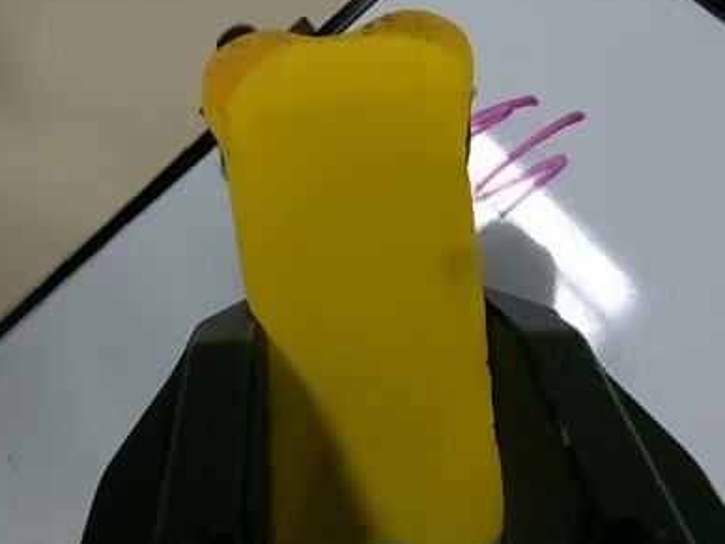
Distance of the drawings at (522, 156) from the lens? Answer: 14.7 cm
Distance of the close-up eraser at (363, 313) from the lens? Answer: 8.4 cm
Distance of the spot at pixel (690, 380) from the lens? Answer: 12.8 cm
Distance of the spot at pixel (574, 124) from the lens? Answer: 14.5 cm
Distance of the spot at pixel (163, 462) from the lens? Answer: 6.7 cm
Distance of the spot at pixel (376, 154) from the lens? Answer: 8.4 cm
